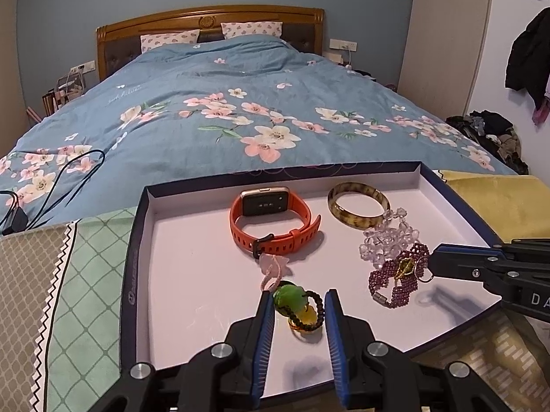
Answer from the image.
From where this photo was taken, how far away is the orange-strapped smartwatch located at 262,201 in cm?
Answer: 23.0 cm
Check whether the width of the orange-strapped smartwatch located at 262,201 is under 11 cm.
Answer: Yes
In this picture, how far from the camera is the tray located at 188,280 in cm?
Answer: 18.3 cm
